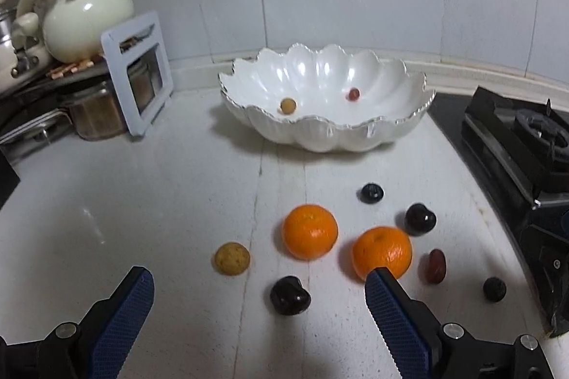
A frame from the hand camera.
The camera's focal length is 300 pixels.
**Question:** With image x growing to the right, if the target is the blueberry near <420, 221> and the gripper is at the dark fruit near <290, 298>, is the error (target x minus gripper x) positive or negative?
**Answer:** positive

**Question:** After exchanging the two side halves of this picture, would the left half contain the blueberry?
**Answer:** yes

